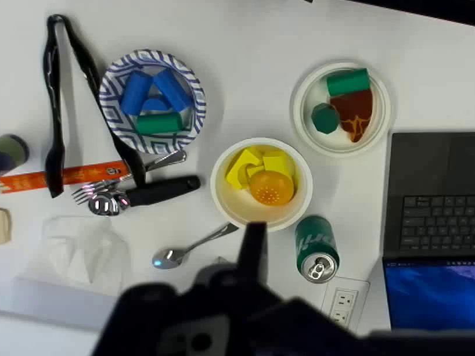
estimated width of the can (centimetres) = 6
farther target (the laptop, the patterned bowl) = laptop
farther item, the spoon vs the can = spoon
